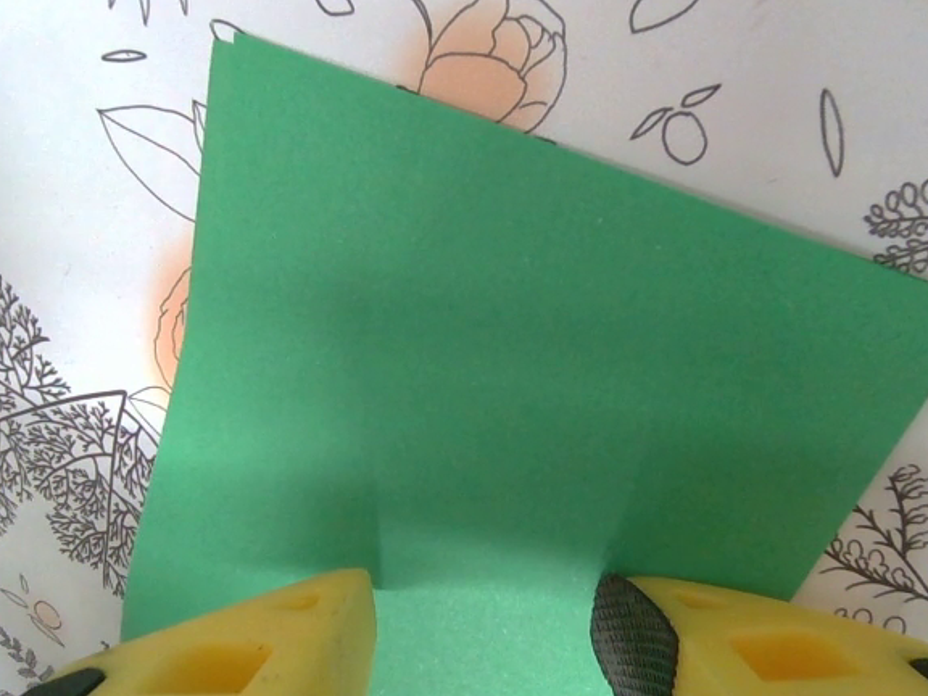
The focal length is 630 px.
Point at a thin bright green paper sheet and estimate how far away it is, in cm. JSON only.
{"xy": [493, 369], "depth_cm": 8.4}
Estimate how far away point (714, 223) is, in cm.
7.0
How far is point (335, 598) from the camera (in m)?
0.078
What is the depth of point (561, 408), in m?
0.082
